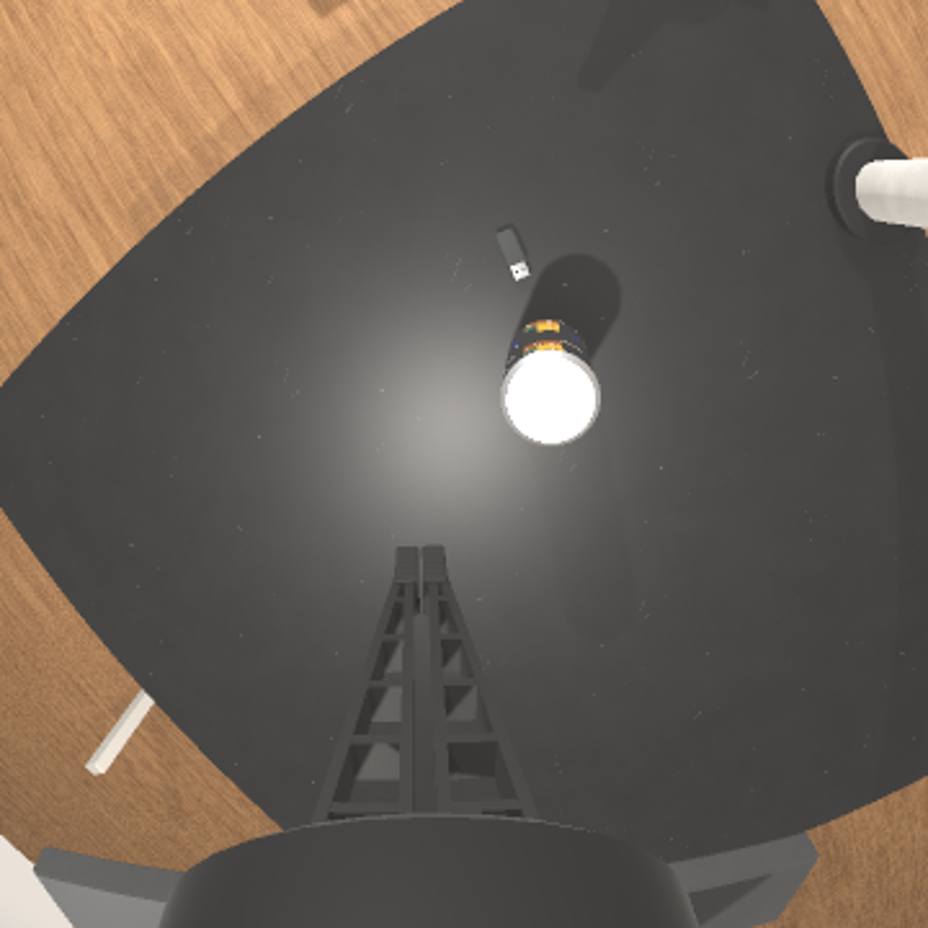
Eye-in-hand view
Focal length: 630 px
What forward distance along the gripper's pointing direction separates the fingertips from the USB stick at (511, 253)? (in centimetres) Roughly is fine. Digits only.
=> 34
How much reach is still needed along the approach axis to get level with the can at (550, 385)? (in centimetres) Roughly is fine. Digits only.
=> 23
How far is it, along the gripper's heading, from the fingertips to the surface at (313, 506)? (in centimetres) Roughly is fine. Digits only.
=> 40
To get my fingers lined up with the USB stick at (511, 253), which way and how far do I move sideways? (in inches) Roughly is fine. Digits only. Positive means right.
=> +3
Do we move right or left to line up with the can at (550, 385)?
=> right
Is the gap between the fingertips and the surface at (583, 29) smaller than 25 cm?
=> No.
